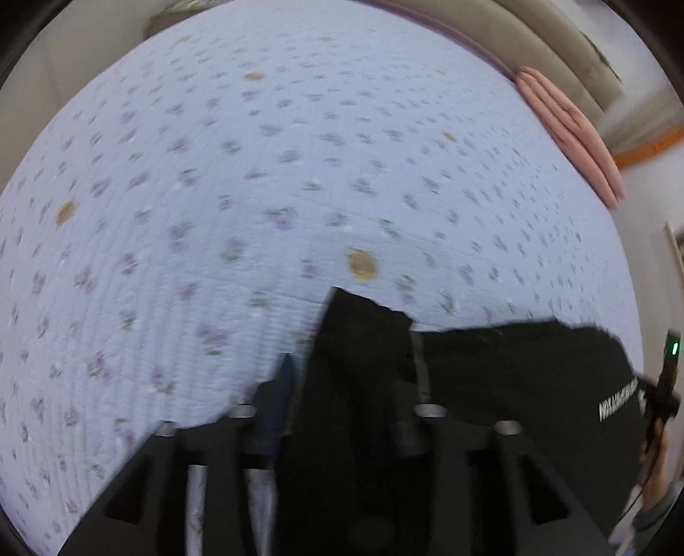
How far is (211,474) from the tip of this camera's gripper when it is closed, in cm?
8.8

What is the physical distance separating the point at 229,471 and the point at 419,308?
0.14 meters

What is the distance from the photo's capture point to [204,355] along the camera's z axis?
11.7 cm

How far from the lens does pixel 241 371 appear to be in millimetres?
120

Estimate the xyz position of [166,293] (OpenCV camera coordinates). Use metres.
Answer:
(-0.090, 0.001, 0.118)

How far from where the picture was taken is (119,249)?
0.374 ft

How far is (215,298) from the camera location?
12.7 centimetres

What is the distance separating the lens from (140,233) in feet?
0.40

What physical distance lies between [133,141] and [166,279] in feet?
0.42

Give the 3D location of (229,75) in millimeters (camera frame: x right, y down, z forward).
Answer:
(-106, -213, 179)

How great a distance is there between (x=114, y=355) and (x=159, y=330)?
0.108 ft

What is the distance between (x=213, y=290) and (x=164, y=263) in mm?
34

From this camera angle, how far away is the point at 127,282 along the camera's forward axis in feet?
0.37

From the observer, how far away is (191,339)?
11.7 cm

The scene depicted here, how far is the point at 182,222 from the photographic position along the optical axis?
13.1 centimetres

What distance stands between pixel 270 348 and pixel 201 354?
0.04m

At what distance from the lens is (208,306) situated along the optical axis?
0.408ft

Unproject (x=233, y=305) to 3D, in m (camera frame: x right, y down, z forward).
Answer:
(-0.053, 0.007, 0.129)

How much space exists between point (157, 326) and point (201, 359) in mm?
30
